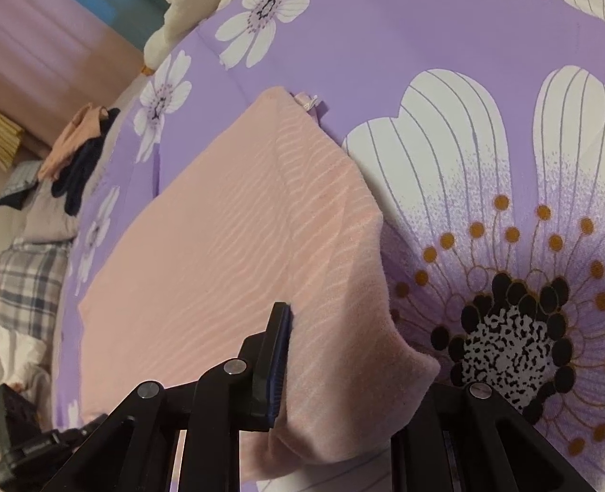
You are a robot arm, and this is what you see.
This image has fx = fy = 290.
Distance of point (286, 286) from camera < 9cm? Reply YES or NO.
NO

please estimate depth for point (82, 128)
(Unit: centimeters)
61.5cm from the camera.

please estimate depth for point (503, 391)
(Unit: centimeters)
Roughly 6.3cm.

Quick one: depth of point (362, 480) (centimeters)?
That's 7.3cm.

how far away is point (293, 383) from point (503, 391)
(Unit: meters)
Approximately 0.063m.

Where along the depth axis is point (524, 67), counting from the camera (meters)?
Its depth is about 0.093m.

